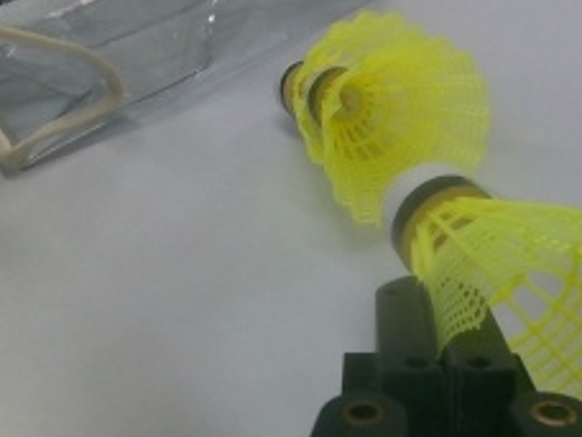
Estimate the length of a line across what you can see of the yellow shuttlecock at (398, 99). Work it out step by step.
Physical size ≈ 6.6 cm
Edge pixels: (309, 150), (471, 59)
Size in the image = √((471 − 309)² + (150 − 59)²) = 186 px
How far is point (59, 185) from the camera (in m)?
0.263
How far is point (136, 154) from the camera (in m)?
0.269
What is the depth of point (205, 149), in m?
0.263
